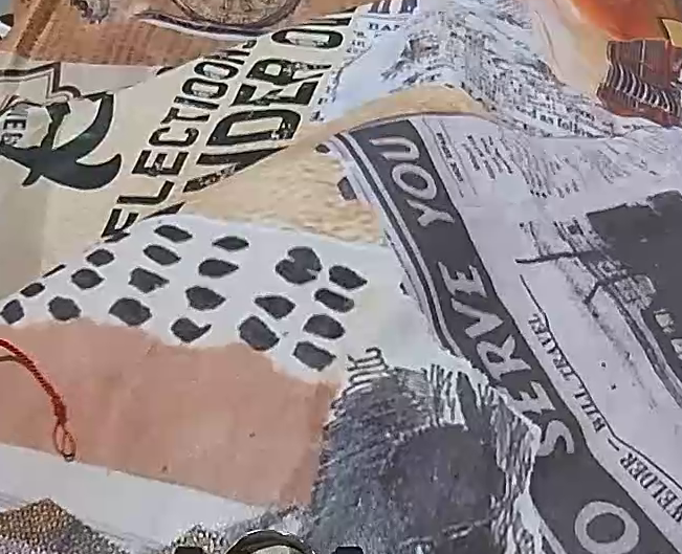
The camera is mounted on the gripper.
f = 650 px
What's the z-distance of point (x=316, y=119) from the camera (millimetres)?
Estimated at 293 mm.
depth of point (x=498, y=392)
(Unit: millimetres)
160 mm, roughly.
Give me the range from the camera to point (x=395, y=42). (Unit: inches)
Approximately 14.0 in.
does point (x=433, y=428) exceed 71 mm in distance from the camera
Yep
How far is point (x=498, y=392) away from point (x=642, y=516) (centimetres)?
Straight line: 4.9 cm.
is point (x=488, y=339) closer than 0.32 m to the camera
Yep
